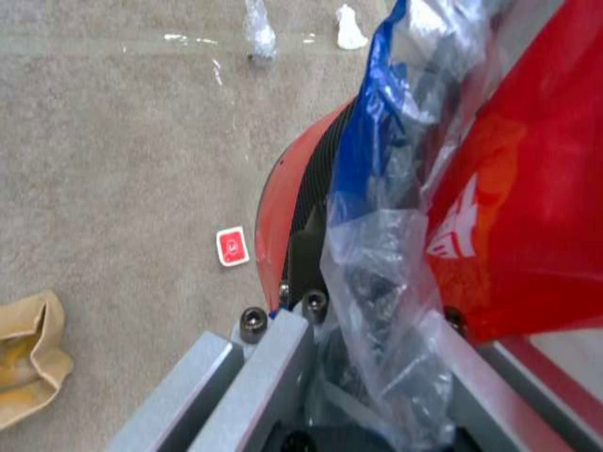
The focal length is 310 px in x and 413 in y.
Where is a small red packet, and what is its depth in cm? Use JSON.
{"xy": [232, 246], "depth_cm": 52.4}
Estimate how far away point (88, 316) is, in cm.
42.0
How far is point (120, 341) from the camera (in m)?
0.427
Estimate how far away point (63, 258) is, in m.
0.425
